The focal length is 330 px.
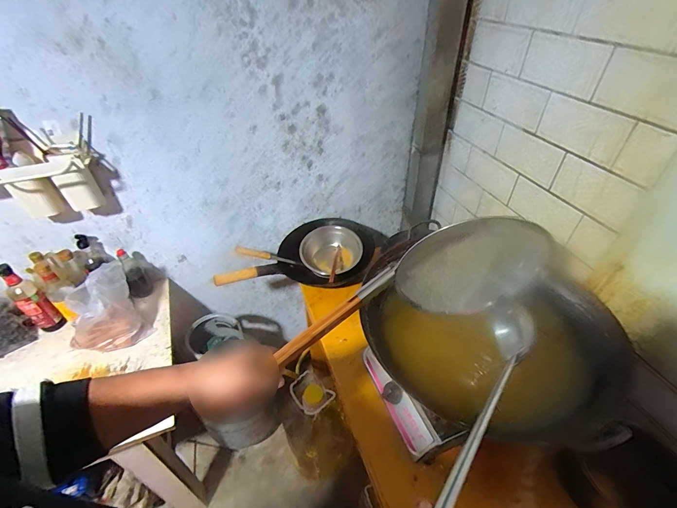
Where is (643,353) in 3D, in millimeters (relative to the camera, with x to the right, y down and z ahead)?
(663, 216, 724)

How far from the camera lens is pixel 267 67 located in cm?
90.2

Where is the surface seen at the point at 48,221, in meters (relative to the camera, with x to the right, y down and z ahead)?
(-0.834, -0.094, 0.957)

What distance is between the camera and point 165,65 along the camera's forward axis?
2.727ft

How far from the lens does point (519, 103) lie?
34.28 inches

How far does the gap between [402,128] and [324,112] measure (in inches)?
11.62

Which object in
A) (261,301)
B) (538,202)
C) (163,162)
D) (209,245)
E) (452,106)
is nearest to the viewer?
(538,202)

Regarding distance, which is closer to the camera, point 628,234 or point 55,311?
point 628,234

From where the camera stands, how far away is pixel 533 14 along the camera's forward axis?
0.758 metres

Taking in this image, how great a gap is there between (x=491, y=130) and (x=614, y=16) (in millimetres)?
371

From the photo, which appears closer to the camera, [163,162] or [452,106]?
[163,162]

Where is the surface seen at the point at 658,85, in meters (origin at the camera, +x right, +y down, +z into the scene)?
(0.565, -0.297, 0.588)

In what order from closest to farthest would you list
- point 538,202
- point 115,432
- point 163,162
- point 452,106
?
1. point 115,432
2. point 538,202
3. point 163,162
4. point 452,106

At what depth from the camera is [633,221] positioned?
0.684 metres

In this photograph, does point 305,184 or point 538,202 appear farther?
point 305,184

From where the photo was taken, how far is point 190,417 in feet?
4.980

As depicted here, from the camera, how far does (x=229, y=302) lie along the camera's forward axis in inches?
56.12

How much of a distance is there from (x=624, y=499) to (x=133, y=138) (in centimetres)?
143.9

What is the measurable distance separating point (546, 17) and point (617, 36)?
0.545 ft

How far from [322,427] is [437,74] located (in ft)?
4.530

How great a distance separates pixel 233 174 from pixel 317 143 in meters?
0.290

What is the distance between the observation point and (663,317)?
67.0cm

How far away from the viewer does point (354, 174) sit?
1.228 m
